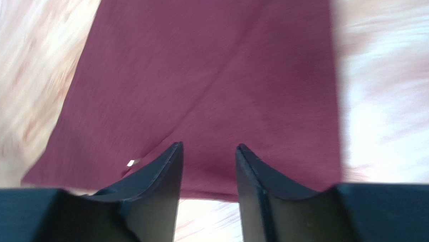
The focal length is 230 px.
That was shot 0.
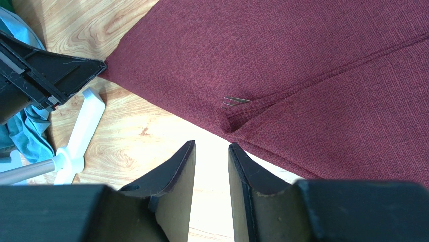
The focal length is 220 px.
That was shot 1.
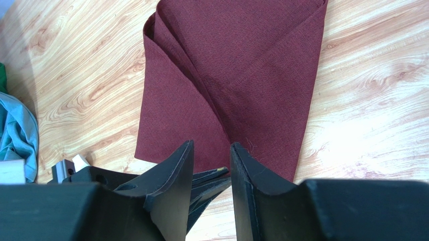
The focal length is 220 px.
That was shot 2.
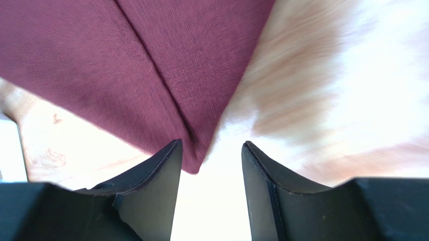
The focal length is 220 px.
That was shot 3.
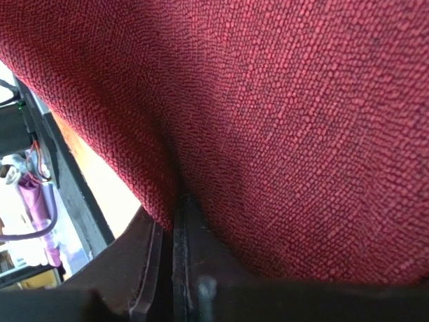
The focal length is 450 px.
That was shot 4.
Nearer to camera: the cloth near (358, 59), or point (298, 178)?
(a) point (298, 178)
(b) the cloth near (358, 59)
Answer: (b) the cloth near (358, 59)
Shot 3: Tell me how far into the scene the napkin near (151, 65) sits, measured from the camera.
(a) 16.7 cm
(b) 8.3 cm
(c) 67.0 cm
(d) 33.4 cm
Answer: (a) 16.7 cm
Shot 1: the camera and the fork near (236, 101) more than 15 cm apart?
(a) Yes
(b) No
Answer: (a) Yes
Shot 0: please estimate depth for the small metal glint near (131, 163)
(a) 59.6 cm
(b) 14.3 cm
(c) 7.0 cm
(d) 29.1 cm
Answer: (d) 29.1 cm
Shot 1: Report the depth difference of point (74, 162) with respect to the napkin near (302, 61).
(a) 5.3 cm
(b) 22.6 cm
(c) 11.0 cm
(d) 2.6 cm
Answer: (b) 22.6 cm
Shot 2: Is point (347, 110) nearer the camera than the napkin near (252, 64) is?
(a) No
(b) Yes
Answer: (b) Yes
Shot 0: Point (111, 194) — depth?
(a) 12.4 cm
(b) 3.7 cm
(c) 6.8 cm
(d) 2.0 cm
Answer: (c) 6.8 cm
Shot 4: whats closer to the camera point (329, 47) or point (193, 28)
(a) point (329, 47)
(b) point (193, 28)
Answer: (a) point (329, 47)
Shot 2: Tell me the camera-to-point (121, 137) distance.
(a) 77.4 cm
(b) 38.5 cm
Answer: (b) 38.5 cm
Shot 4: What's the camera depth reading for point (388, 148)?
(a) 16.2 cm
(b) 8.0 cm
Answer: (b) 8.0 cm
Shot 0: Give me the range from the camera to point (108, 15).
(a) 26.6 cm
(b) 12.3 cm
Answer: (a) 26.6 cm
